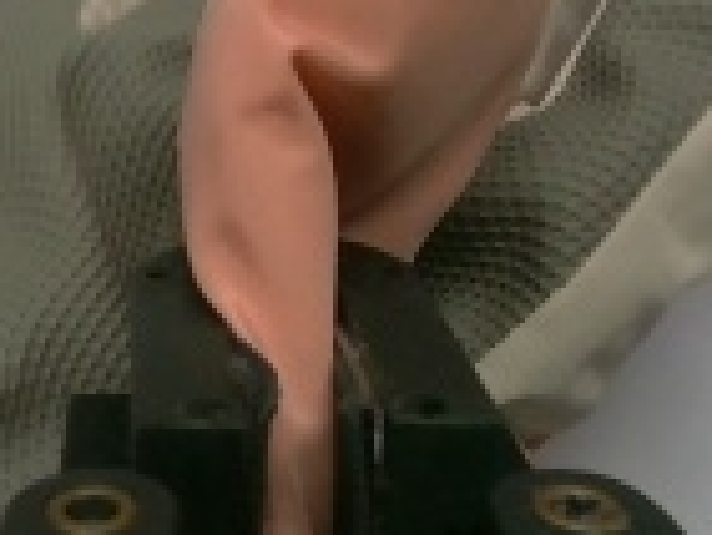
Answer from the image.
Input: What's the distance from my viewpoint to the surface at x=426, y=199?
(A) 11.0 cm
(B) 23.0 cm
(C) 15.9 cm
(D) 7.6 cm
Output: (A)
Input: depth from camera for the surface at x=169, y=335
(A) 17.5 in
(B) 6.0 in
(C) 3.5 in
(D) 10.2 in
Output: (C)
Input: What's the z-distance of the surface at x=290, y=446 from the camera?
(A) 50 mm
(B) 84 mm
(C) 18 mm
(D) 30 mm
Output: (B)
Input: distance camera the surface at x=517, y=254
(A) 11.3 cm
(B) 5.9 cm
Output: (A)
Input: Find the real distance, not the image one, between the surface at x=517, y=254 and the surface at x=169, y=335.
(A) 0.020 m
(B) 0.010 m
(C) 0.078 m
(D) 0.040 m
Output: (D)
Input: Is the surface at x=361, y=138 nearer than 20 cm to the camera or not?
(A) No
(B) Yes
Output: (B)
